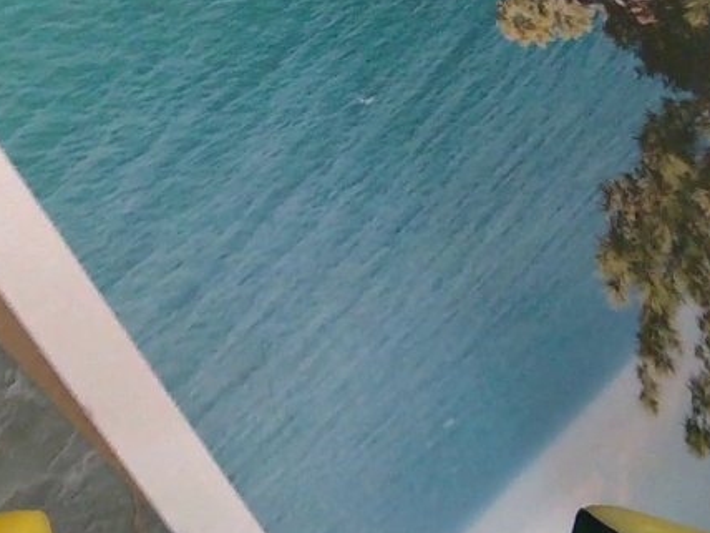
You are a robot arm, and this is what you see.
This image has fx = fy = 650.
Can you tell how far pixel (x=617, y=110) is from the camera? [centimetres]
Roughly 21.7 centimetres.

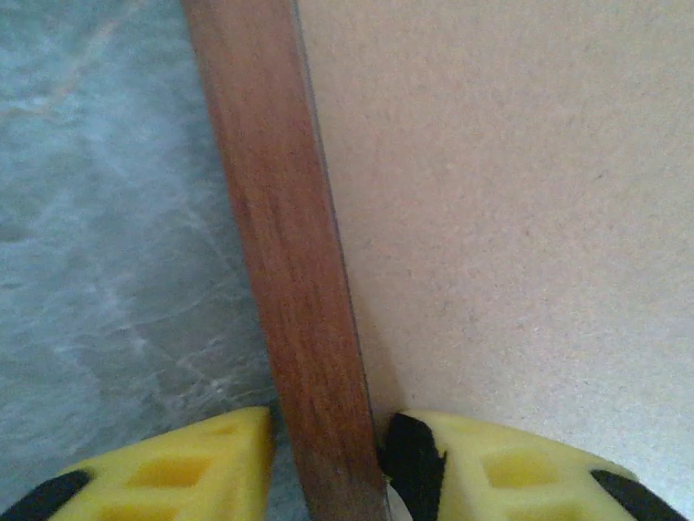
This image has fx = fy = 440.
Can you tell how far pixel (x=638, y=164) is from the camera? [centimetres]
Roughly 8.7 centimetres.

